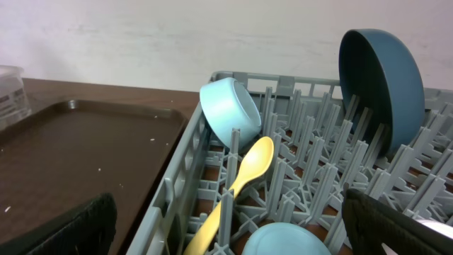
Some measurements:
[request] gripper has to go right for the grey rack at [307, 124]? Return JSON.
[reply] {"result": true}
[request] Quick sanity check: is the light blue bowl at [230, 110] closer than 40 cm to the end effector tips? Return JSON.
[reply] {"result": true}
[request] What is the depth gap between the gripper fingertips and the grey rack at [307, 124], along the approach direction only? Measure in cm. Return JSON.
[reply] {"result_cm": 23.5}
